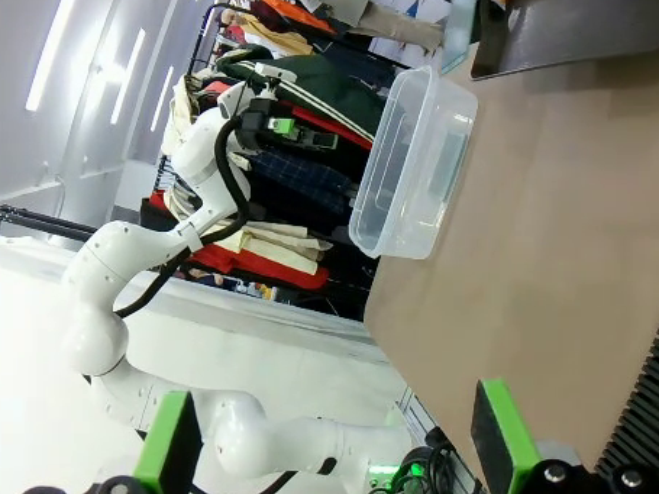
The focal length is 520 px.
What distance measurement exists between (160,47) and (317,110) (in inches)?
133.84

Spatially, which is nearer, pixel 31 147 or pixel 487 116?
pixel 487 116

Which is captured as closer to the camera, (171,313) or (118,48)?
(171,313)

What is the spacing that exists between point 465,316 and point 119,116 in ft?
13.48

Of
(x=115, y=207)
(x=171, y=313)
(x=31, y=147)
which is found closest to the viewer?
(x=171, y=313)

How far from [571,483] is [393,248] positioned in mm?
755

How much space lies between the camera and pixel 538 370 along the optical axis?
1.741 ft

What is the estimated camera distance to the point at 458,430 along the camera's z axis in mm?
643

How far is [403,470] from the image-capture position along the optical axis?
925 mm

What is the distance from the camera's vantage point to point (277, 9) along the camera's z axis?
2.71 metres

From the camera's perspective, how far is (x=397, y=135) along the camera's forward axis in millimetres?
990

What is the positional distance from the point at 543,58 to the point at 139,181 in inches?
185.17

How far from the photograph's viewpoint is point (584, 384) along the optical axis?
1.487 feet

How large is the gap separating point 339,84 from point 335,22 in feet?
3.73

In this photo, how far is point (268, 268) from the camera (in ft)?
6.87

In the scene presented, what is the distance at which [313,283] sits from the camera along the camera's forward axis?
2150 mm

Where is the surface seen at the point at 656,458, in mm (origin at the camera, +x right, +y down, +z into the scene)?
(251, 162, 324)

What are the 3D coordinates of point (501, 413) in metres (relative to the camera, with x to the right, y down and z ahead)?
(0.042, 0.041, 0.120)

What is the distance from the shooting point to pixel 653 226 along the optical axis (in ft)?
1.36

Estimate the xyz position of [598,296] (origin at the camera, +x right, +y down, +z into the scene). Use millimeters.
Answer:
(265, 48, 468)

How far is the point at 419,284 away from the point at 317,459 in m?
0.38

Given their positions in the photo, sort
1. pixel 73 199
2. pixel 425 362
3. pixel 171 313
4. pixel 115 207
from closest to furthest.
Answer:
pixel 425 362, pixel 171 313, pixel 73 199, pixel 115 207

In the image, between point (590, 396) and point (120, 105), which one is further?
point (120, 105)
